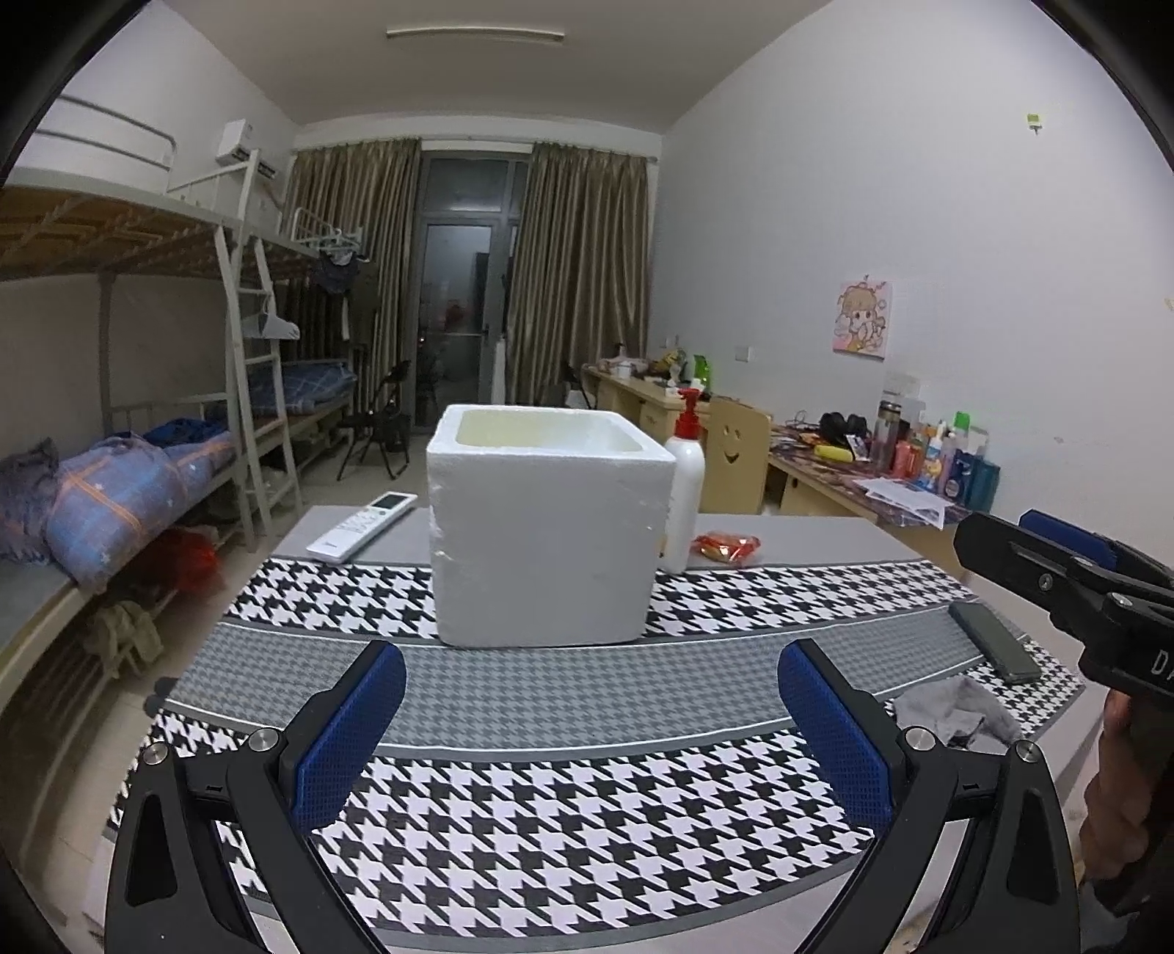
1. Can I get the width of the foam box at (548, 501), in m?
0.166 m
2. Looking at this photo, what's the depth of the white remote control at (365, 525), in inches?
18.8 in
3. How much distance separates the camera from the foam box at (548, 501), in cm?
30.3 cm
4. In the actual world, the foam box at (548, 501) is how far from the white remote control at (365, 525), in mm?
292 mm
